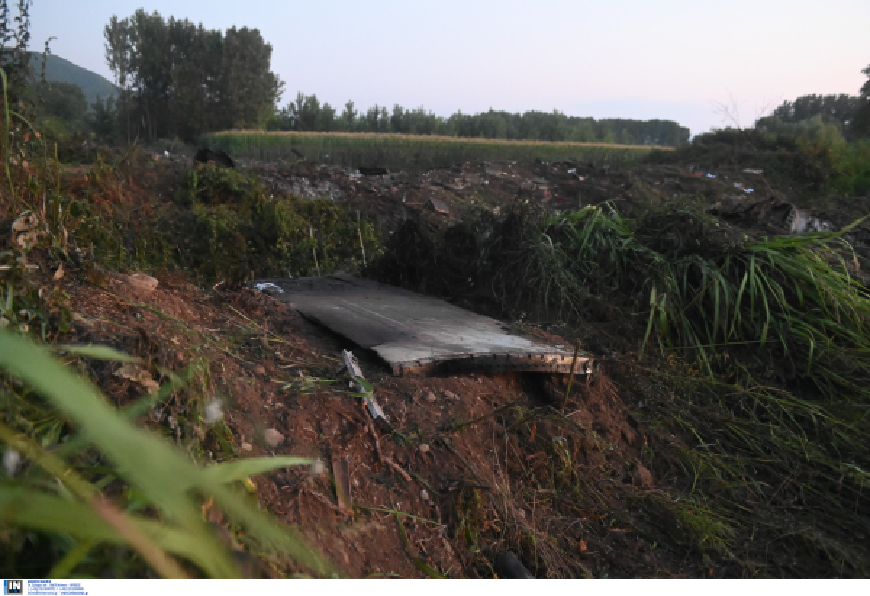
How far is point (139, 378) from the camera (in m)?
1.38
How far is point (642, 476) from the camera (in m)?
2.54
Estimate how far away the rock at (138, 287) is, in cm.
237.3
